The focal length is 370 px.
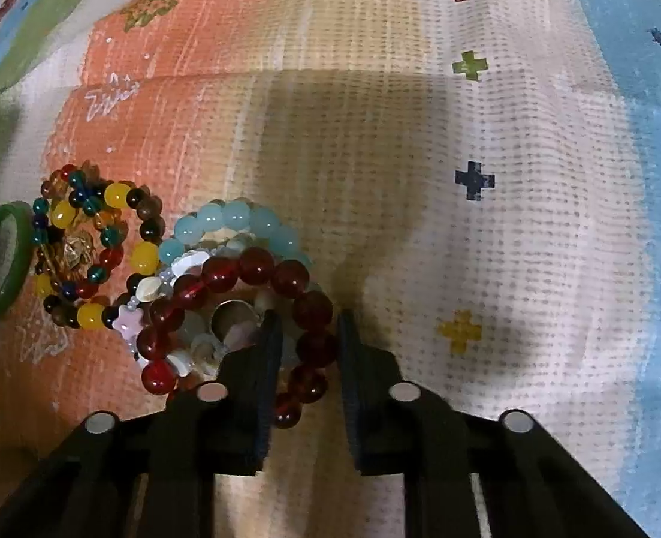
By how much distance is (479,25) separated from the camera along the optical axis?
0.143 meters

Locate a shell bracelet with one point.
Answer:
[190, 354]

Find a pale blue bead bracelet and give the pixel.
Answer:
(231,218)

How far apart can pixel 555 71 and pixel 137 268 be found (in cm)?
21.0

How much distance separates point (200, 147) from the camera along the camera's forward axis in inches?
5.91

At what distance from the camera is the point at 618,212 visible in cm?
11.8

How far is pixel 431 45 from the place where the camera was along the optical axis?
14.6 cm

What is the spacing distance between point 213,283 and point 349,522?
9.9cm

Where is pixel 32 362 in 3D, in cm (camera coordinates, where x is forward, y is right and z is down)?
(13.6, -14.8, 5.1)

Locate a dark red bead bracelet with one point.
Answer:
(255,276)

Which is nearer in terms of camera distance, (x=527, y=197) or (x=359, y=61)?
(x=527, y=197)

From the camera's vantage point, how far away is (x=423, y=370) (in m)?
0.121

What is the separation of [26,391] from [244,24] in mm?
228

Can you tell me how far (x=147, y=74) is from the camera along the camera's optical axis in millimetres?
168

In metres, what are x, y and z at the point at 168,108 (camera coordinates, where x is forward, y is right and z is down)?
(0.158, -0.080, -0.078)

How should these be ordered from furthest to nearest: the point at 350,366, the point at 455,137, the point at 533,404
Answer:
the point at 455,137 → the point at 533,404 → the point at 350,366

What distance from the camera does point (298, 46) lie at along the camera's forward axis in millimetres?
155

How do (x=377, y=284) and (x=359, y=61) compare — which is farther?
(x=359, y=61)

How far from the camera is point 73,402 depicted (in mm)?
130

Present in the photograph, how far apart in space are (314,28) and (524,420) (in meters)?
0.183
